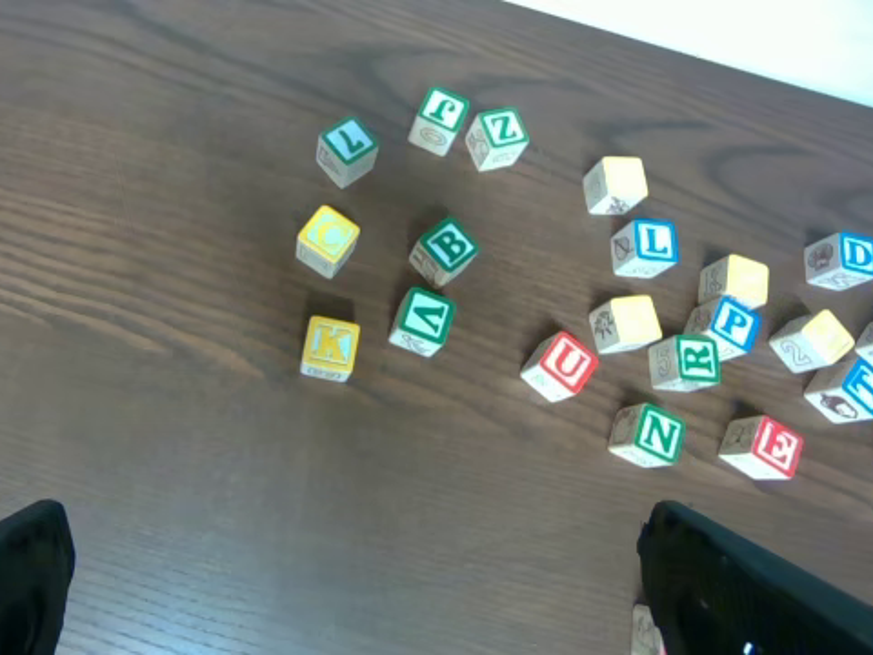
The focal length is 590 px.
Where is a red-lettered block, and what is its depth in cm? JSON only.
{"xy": [761, 446], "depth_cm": 36.7}
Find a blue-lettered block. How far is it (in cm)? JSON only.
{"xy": [644, 244], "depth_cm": 39.7}
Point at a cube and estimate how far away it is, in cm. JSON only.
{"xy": [842, 257], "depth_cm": 41.6}
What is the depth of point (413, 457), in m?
0.368
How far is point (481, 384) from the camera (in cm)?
38.7
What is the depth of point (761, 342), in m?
0.422
